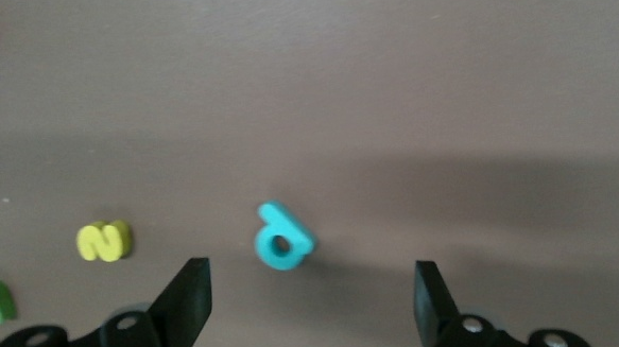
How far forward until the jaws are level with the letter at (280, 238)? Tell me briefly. The letter at (280, 238): 4.1 cm.
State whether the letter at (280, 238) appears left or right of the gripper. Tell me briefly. Hmm, left.
